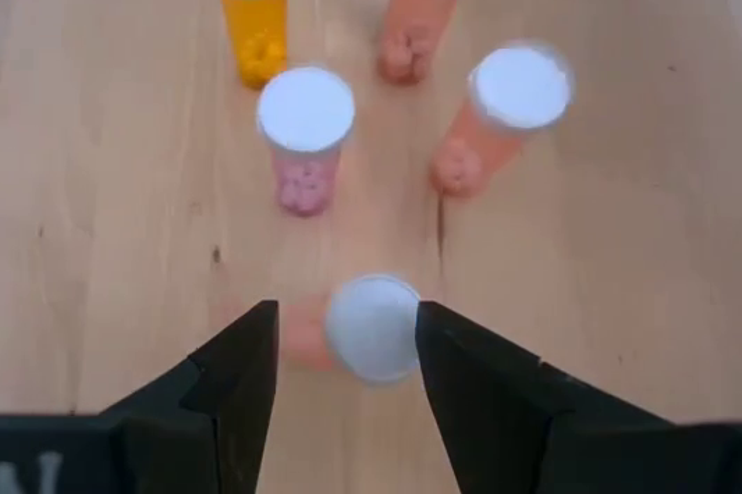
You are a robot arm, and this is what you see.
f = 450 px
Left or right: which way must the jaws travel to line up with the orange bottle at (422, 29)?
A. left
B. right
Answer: B.
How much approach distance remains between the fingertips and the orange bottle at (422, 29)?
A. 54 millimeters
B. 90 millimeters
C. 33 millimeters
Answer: B.
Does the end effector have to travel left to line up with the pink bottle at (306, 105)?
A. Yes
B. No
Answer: A.
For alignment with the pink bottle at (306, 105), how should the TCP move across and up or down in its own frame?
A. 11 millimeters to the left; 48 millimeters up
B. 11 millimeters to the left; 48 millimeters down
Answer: A.
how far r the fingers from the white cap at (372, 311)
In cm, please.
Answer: 0.6 centimeters
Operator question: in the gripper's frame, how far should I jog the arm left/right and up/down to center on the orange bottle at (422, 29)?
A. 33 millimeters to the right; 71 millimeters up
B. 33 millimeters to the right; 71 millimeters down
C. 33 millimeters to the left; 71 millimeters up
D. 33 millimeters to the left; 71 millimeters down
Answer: A.
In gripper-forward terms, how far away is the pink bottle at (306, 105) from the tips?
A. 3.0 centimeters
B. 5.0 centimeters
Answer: A.
